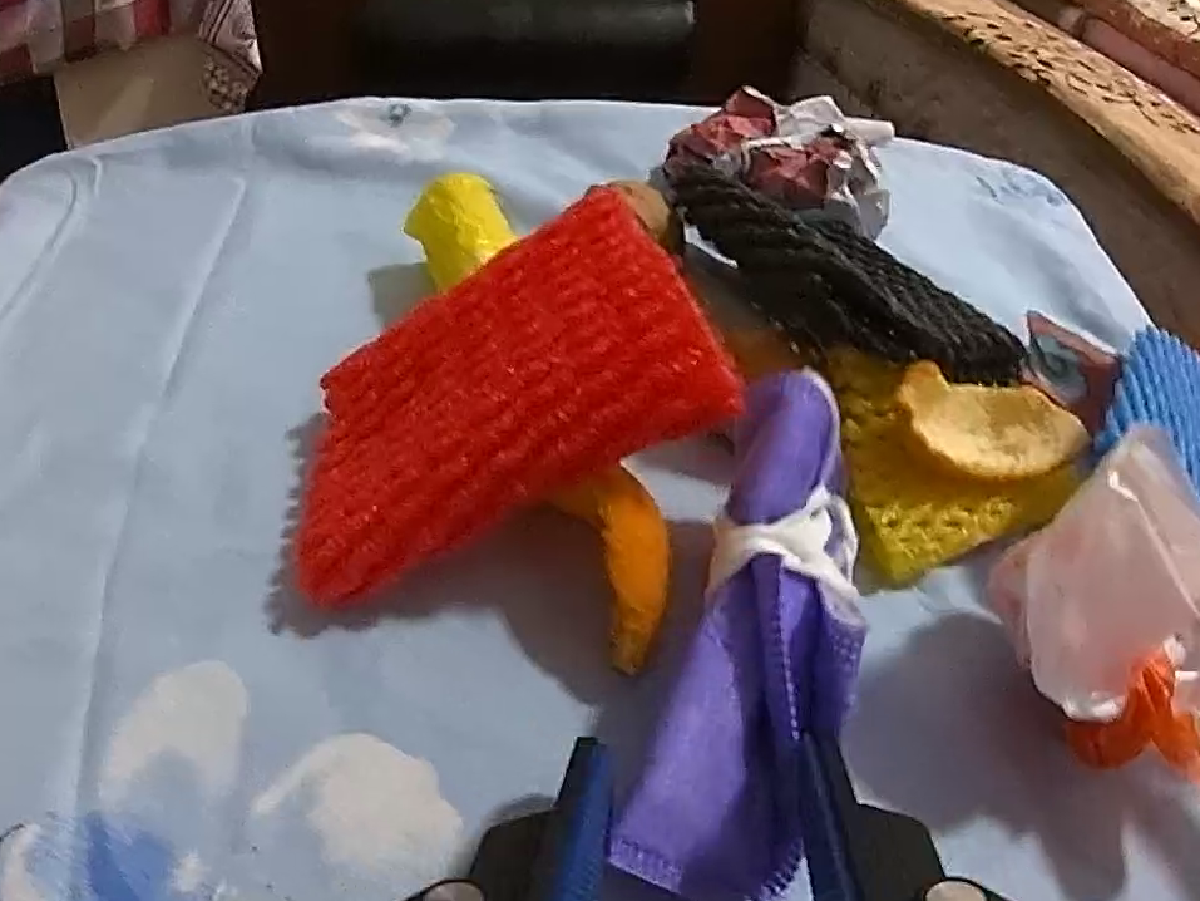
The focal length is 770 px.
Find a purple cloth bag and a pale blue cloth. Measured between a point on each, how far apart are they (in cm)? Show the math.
Purple cloth bag: at (774, 653), depth ≈ 12.7 cm
Pale blue cloth: at (49, 727), depth ≈ 11.4 cm
Gap in the image plane ≈ 14.9 cm
Depth gap = 12.7 - 11.4 = 1.3 cm
Straight-line distance = sqrt(gap in the image plane^2 + depth gap^2) = sqrt(14.9^2 + 1.3^2) = 15.0 cm
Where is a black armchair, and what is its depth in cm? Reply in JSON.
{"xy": [349, 13], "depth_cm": 86.5}
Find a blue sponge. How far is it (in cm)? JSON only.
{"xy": [1171, 387], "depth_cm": 18.9}
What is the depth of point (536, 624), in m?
0.155
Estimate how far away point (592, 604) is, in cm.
16.0
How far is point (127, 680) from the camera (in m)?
0.126
